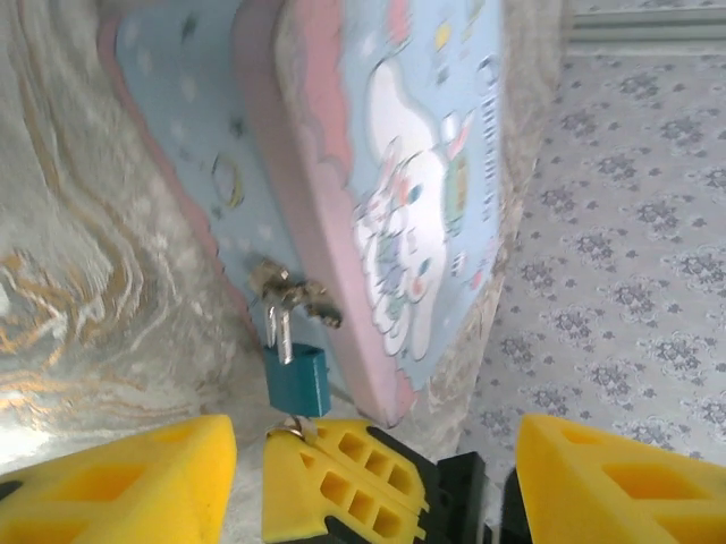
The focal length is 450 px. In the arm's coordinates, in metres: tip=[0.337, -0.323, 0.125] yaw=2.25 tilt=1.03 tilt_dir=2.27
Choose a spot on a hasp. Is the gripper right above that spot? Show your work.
Hasp: pixel (302, 292)
Going straight down, the gripper lands at: (89, 308)
Error right in the picture ≈ 0.039 m
Error up in the picture ≈ 0.005 m
Picture right, in the arm's axes = (cos(yaw), sin(yaw)) = (cos(2.25), sin(2.25)) = (-0.628, 0.778)
Picture up, in the arm's axes = (-sin(yaw), cos(yaw)) = (-0.778, -0.628)
Move = error right * picture right + error up * picture up = 0.039 * (-0.628, 0.778) + 0.005 * (-0.778, -0.628) = (-0.028, 0.027) m
Goal = tip + move = (0.337, -0.323) + (-0.028, 0.027) = (0.309, -0.296) m
Length of the move = sqrt((-0.028)^2 + 0.027^2) = 0.039 m
Lined up (within 0.02 m)? 0.039 >= 0.02, so no
